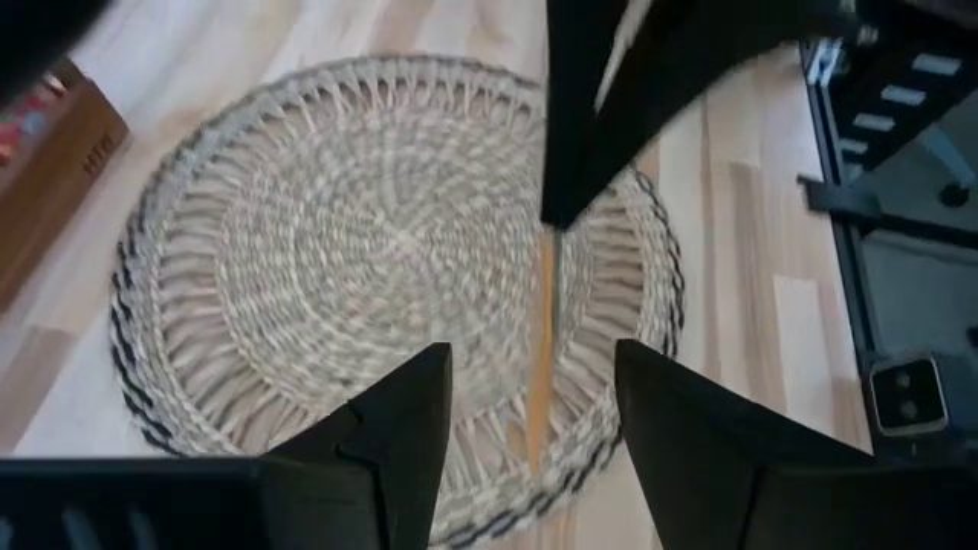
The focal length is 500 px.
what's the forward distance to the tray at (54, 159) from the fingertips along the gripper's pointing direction About 21.3 centimeters, forward only.
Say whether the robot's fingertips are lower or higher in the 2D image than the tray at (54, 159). In the 2D image, the robot's fingertips appear lower than the tray at (54, 159).
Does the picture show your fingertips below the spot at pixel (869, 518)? No.
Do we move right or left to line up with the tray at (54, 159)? The tray at (54, 159)? left.
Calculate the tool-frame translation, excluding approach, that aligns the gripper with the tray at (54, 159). You'd move 28.2 centimeters left and 2.2 centimeters up.
